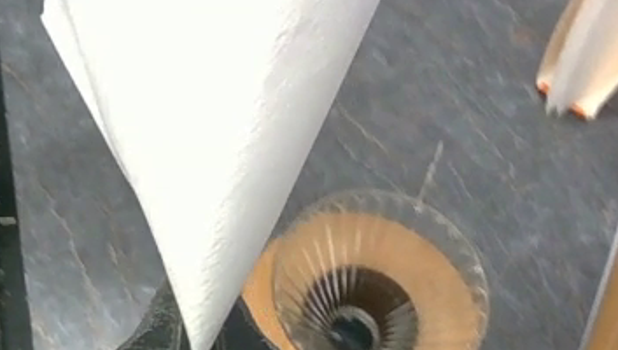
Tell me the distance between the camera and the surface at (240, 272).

roughly 99 millimetres

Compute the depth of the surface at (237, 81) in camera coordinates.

roughly 94 millimetres

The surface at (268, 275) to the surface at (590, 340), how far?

roughly 273 millimetres

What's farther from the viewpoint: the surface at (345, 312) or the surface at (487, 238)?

the surface at (487, 238)

